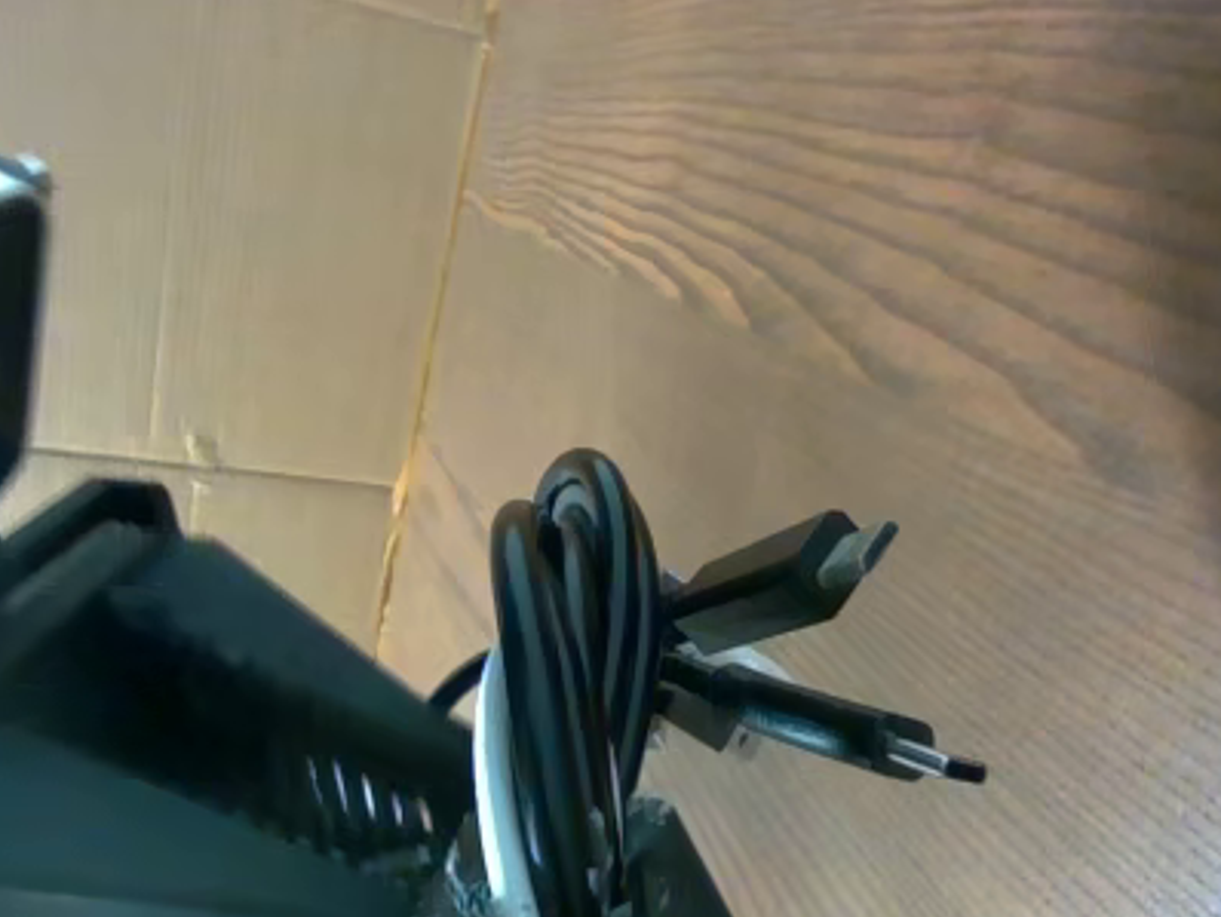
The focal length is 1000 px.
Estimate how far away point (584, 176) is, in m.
0.55
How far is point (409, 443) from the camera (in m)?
0.90
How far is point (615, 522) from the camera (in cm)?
11.4
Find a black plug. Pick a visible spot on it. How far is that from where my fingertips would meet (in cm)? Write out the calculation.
Where the fingertips would meet: pixel (544, 906), depth ≈ 9.5 cm
Black plug: pixel (777, 587), depth ≈ 13.2 cm
Forward = object depth − fingertip depth = 13.2 − 9.5 = 3.7 cm
Right of the fingertips ≈ 3.1 cm
Down from the fingertips ≈ -2.9 cm
Straight-line distance = √(forward² + right² + down²) = √(3.7² + 3.1² + (-2.9)²) = 5.6 cm
